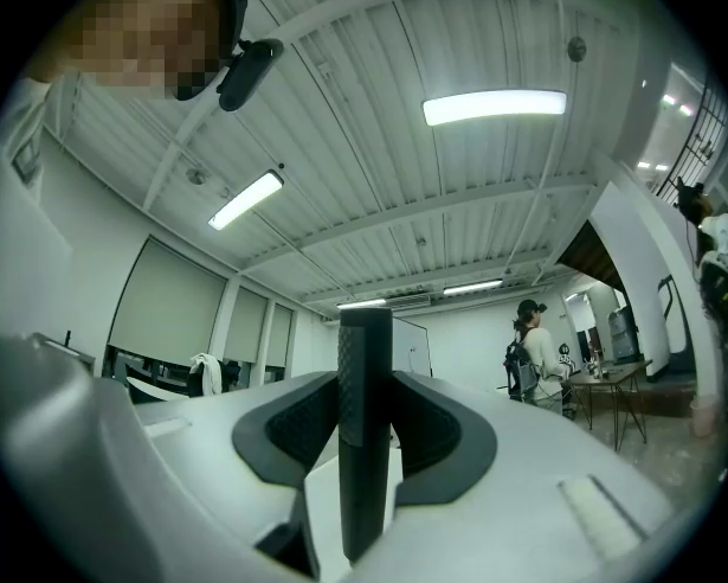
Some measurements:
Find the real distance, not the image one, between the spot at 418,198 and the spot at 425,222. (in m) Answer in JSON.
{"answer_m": 0.43}
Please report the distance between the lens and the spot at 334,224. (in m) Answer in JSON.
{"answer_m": 2.28}
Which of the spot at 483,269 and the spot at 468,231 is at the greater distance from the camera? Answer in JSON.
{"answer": "spot at 483,269"}
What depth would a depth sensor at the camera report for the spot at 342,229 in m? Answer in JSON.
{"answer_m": 2.20}
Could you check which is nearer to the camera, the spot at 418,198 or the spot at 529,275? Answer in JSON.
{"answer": "spot at 418,198"}
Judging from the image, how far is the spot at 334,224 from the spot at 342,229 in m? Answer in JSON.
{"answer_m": 0.17}
